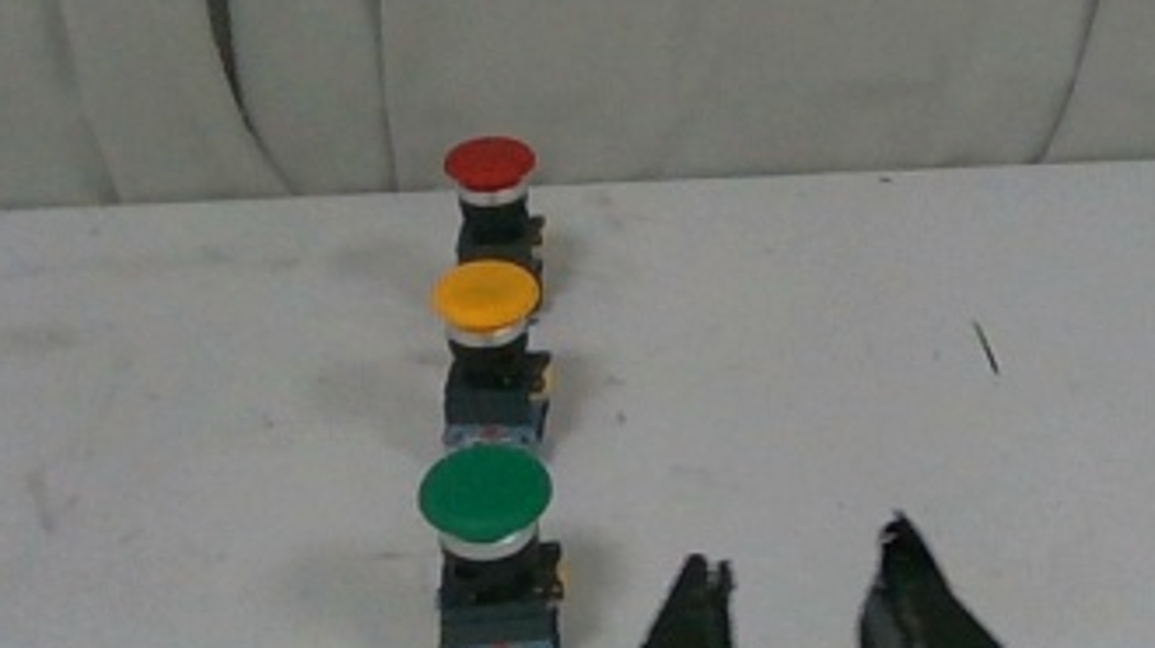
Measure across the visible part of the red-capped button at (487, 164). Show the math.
True size ≈ 3.6 cm
Opposite edges: (446, 164), (533, 164)
Size in the image = 533 - 446 = 87 px
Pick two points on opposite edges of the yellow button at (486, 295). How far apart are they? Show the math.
True size ≈ 3.6 cm
Opposite edges: (435, 295), (537, 295)
Size in the image = 537 - 435 = 102 px
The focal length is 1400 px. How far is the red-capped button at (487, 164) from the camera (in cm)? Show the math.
Depth = focal length × true size / size in the image = 1400 × 3.6 / 87 = 57.9 cm
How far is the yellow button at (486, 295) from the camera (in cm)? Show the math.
Depth = focal length × true size / size in the image = 1400 × 3.6 / 102 = 49.4 cm
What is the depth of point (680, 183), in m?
0.714
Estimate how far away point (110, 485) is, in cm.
52.2
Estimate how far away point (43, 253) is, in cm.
67.3
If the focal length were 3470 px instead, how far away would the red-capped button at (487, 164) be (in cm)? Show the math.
Depth = focal length × true size / size in the image = 3470 × 3.6 / 87 = 143.6 cm
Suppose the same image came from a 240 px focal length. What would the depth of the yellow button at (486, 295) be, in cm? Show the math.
Depth = focal length × true size / size in the image = 240 × 3.6 / 102 = 8.5 cm
